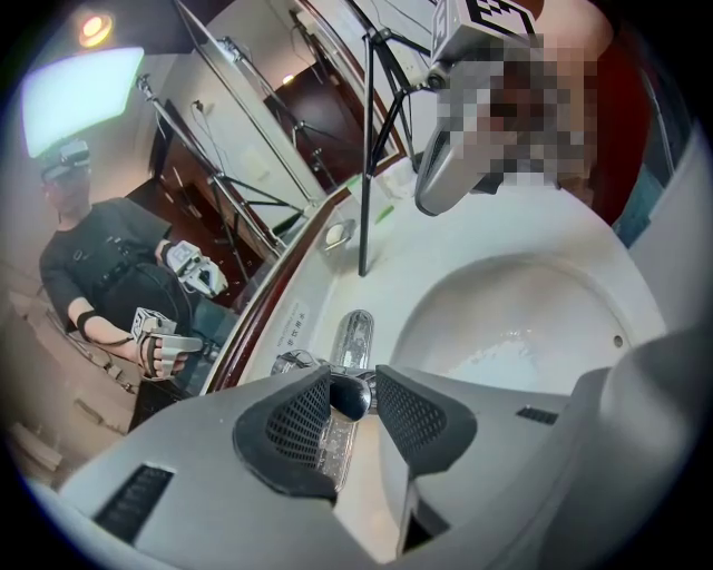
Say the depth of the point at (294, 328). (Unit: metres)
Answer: Approx. 0.274m
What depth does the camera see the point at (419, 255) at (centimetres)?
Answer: Approx. 31.8cm
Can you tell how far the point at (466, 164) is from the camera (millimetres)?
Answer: Approx. 80mm
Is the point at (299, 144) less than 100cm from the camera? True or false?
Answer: True
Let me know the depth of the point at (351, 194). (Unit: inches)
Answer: Approx. 18.2in
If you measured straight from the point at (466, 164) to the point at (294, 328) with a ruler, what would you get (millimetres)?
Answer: Approx. 302mm
